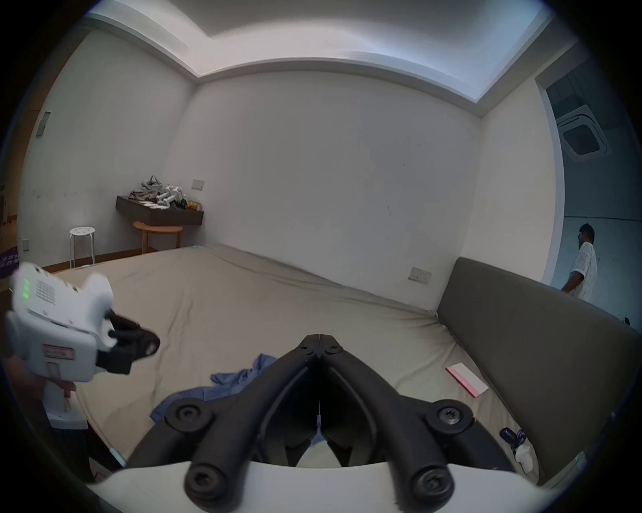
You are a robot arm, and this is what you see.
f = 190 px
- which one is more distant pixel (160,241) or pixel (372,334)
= pixel (160,241)
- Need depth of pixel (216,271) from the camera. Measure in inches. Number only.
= 40.2
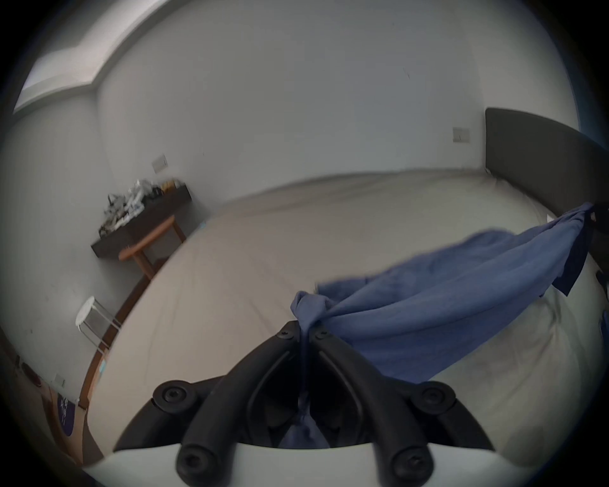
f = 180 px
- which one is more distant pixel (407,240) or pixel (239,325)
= pixel (407,240)
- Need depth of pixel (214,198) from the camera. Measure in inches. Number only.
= 46.7
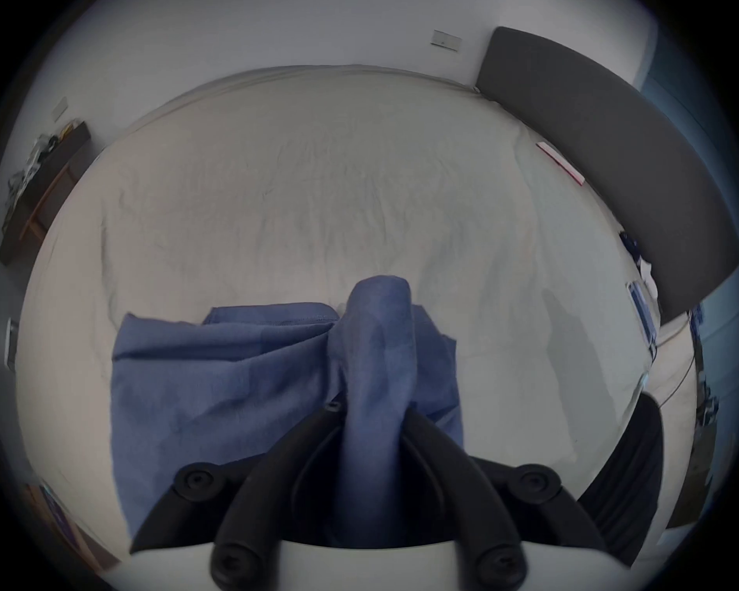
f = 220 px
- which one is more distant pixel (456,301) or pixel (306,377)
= pixel (456,301)
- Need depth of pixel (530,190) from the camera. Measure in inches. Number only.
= 12.1
